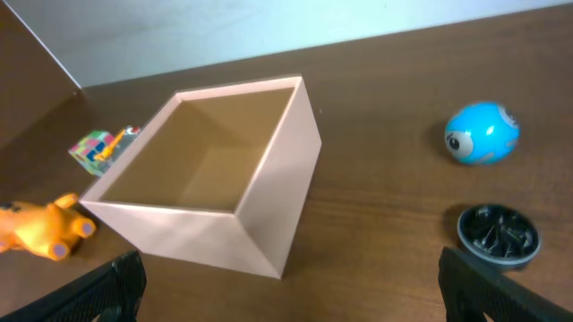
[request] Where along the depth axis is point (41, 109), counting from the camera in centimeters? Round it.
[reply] 87 centimeters.
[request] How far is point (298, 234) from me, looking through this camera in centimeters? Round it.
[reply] 30 centimeters.
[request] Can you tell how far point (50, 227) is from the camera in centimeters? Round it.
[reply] 36 centimeters.
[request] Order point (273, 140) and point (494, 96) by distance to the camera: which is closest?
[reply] Point (273, 140).
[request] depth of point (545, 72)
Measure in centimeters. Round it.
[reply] 36 centimeters.
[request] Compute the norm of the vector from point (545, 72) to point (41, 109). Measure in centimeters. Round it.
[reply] 118 centimeters.
